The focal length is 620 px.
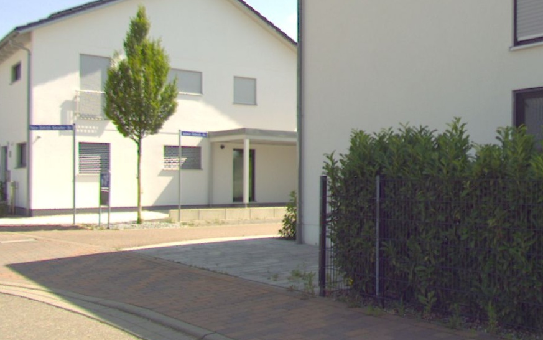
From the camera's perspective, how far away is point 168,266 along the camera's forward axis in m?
10.3

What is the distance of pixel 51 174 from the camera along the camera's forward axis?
22930mm

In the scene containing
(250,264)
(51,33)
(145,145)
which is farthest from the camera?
(145,145)

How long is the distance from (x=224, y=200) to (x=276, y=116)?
13.9 ft

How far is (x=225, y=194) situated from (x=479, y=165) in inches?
831

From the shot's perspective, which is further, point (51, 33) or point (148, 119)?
point (51, 33)

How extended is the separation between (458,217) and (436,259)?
45cm

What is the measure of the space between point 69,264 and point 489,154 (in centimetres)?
792

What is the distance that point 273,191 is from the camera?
27267 mm

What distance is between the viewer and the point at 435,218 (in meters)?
5.74

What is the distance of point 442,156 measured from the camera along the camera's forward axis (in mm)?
5868

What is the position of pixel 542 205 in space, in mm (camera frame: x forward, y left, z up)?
(4928, -2278, -296)

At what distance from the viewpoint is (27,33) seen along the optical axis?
873 inches

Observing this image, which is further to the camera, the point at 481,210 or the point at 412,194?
the point at 412,194

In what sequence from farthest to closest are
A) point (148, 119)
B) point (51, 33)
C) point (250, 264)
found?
point (51, 33)
point (148, 119)
point (250, 264)

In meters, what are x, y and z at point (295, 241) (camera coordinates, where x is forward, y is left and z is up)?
(13.47, -0.55, -1.49)

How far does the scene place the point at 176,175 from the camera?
25120mm

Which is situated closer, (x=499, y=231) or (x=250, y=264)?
(x=499, y=231)

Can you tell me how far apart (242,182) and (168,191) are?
3398 mm

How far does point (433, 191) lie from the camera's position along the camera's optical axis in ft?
19.0

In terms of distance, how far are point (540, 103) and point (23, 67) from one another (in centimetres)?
2014

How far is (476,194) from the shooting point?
17.8 feet

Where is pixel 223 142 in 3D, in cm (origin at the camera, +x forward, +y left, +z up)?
(2455, 172, 103)
